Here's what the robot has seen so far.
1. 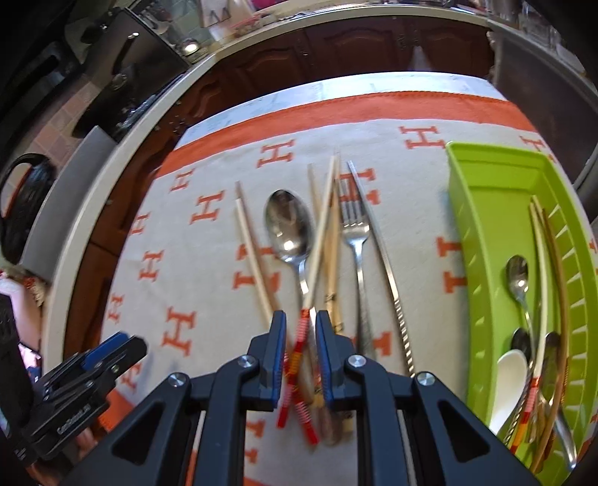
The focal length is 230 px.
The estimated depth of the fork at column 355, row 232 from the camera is 179 millimetres.
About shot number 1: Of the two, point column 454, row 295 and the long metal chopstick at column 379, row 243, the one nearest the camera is point column 454, row 295.
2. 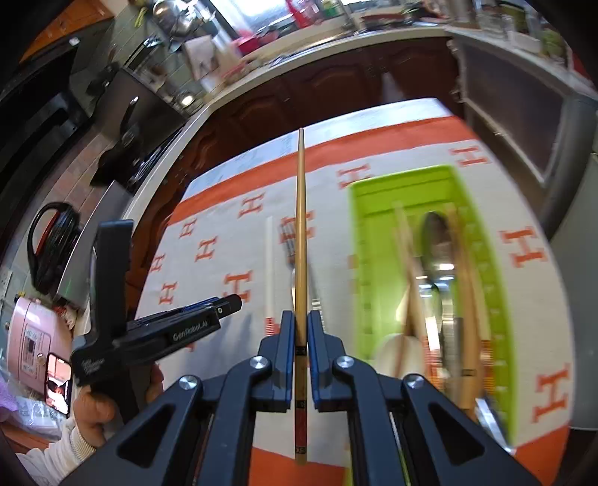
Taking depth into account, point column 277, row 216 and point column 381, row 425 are 301 millimetres apart.
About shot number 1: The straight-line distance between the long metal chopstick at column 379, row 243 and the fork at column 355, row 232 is 22 millimetres.
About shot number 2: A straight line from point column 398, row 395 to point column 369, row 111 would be 483 millimetres long.
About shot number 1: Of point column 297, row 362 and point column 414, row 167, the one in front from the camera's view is point column 297, row 362.
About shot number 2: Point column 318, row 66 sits 651 millimetres from the camera.
